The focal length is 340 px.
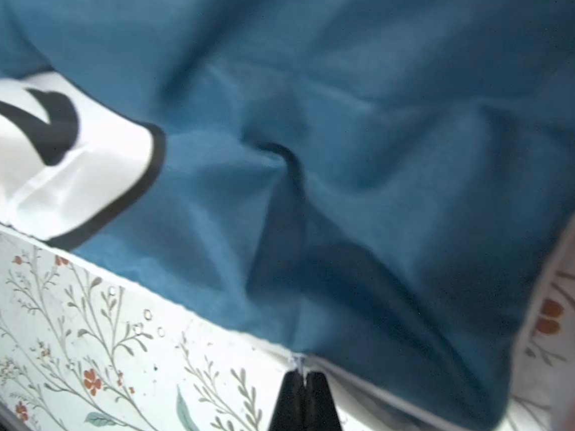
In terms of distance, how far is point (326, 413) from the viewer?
7.7 cm

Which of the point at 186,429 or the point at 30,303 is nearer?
the point at 186,429

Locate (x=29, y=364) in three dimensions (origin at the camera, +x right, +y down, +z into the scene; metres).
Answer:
(-0.185, 0.100, 0.256)

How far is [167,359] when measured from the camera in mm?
187

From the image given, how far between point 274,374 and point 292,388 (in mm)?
74

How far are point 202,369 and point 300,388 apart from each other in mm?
105

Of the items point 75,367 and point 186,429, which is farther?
point 75,367

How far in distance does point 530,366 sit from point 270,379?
102 mm

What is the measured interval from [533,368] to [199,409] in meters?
0.151

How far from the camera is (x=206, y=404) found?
17.6cm

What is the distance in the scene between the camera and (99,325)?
21.3cm

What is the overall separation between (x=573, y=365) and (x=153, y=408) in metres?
0.197

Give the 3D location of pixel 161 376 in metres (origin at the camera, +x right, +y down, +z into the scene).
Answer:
(-0.068, 0.082, 0.190)

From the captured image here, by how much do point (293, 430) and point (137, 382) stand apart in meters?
0.161

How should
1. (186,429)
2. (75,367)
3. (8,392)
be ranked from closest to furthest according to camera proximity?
1. (186,429)
2. (75,367)
3. (8,392)

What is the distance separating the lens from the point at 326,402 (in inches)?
3.18

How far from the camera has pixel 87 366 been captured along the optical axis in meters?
0.222

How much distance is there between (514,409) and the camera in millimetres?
108

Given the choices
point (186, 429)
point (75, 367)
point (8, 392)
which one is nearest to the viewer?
point (186, 429)

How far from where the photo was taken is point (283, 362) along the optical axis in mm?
154

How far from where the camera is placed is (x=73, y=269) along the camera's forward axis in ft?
0.724

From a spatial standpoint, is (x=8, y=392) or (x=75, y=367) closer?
(x=75, y=367)

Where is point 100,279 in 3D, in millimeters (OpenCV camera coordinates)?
(-111, 35, 209)
